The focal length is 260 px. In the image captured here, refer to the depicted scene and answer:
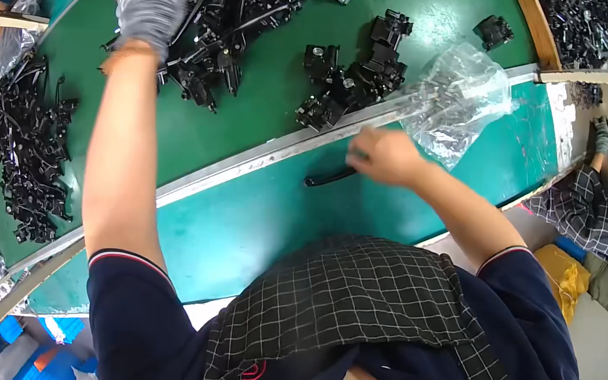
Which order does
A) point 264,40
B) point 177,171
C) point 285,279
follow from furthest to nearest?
point 177,171 → point 264,40 → point 285,279

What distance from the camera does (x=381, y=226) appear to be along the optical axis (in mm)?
510

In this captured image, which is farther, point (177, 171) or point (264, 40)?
point (177, 171)

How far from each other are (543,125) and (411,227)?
451mm

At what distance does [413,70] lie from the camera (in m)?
0.424

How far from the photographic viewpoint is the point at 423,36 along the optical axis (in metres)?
0.405

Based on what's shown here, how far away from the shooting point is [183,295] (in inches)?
23.61

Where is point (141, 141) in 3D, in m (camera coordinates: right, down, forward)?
(-0.148, -0.043, 0.203)

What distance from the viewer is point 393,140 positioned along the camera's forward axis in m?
0.358

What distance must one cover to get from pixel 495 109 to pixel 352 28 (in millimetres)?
297

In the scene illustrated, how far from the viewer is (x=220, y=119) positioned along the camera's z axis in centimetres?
46.1

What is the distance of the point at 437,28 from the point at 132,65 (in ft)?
1.696

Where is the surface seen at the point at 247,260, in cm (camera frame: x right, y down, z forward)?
(-12.2, 15.3, 55.3)

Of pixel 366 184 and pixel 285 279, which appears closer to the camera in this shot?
pixel 285 279

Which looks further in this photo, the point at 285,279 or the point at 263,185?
the point at 263,185

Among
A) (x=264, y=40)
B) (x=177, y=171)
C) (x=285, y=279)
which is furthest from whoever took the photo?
(x=177, y=171)

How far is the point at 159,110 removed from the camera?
0.444 m

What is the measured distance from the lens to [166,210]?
0.518 metres

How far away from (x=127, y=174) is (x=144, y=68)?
9.9 cm

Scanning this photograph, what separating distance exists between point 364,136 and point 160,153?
1.280ft

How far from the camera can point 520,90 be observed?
414 millimetres

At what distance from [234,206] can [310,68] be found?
0.299 metres

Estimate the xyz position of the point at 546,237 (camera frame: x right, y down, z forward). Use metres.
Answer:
(1.861, 0.384, 1.350)
